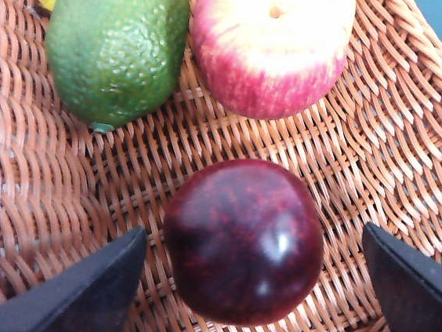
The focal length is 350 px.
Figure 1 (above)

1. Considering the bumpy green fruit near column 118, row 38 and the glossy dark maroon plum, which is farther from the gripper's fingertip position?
bumpy green fruit
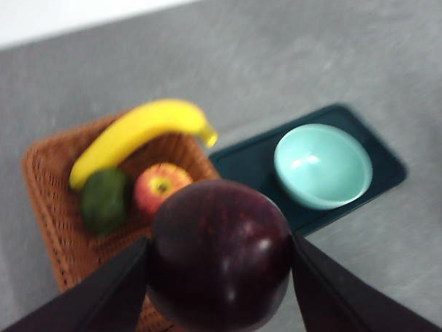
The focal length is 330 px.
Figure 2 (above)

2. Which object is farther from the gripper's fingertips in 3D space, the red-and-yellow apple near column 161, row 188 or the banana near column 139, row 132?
banana
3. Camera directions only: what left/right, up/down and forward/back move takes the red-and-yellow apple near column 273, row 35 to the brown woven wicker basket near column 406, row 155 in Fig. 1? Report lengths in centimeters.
6 to the right; 5 down; 3 forward
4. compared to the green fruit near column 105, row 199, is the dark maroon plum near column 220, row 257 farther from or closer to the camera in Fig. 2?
closer
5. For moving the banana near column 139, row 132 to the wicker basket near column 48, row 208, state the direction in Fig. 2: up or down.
down
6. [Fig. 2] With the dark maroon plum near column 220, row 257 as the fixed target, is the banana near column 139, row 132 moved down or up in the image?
down
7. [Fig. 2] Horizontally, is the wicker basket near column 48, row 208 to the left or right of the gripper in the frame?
left
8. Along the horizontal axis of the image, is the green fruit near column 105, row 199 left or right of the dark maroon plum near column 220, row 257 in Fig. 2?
left
